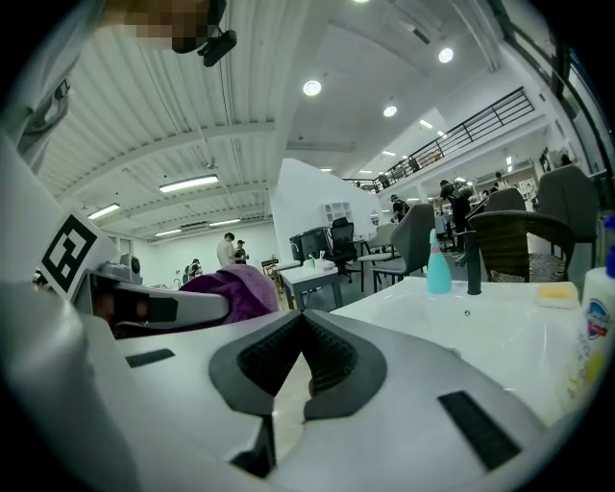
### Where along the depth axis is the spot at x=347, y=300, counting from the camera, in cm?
Roughly 162.8cm.

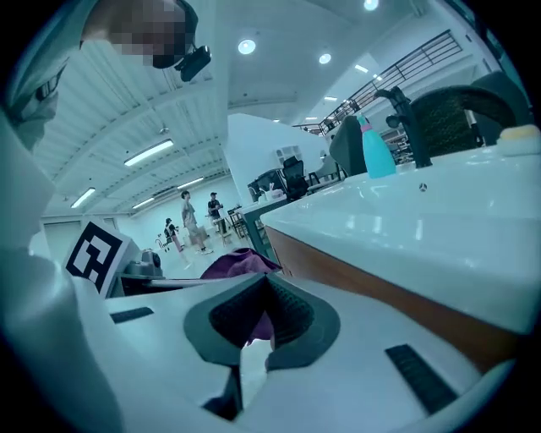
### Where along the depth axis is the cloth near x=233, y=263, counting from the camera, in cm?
Roughly 15.8cm.

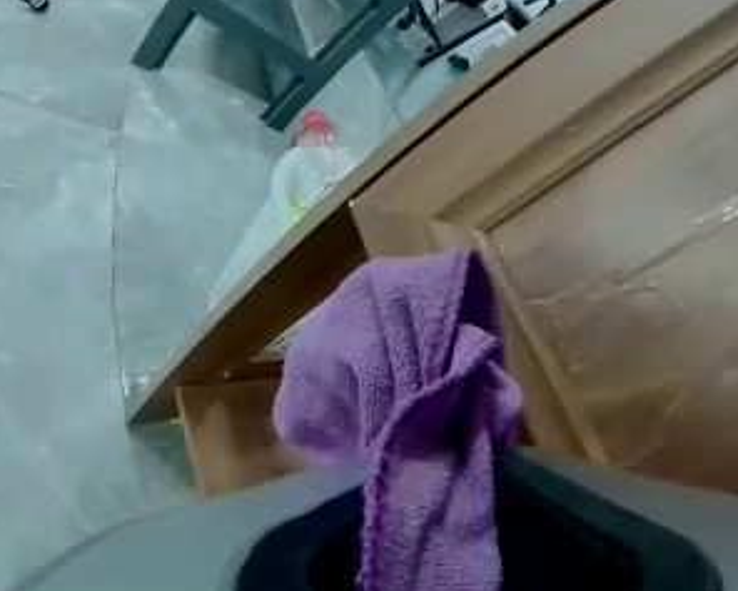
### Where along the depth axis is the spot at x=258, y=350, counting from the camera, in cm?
Roughly 32.3cm.

